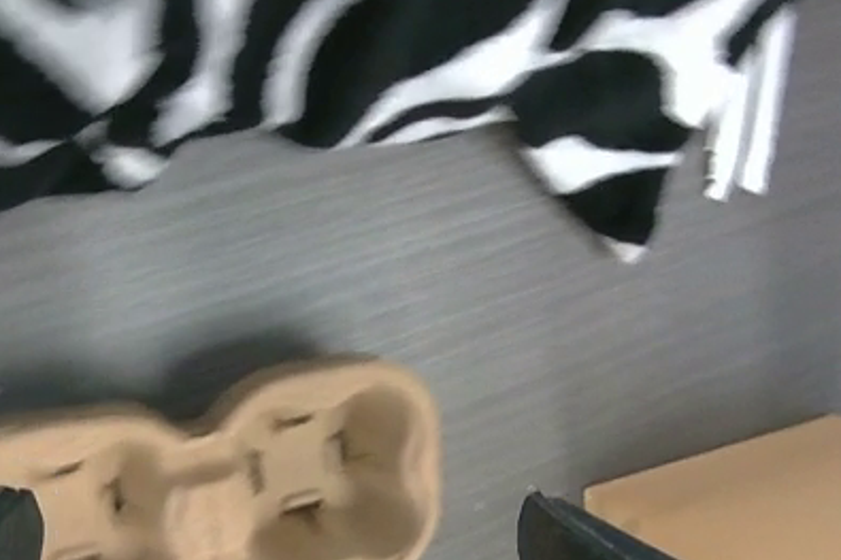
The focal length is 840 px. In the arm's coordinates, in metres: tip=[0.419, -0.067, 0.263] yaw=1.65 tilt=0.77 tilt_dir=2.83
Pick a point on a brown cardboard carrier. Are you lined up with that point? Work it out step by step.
Brown cardboard carrier: pixel (297, 501)
Going straight down, the gripper lands at: (91, 350)
Gap right in the image: about 0.090 m
Gap up in the image: about -0.073 m
Image right, in the arm's axes = (cos(yaw), sin(yaw)) = (cos(1.65), sin(1.65)) = (-0.079, 0.997)
Image up, in the arm's axes = (-sin(yaw), cos(yaw)) = (-0.997, -0.079)
Move = gap right * image right + gap up * image up = 0.090 * (-0.079, 0.997) + (-0.073) * (-0.997, -0.079) = (0.066, 0.095) m
Goal = tip + move = (0.419, -0.067) + (0.066, 0.095) = (0.485, 0.028) m
Distance to move = sqrt(0.066^2 + 0.095^2) = 0.116 m
Lined up (within 0.02 m)? 0.116 >= 0.02, so no
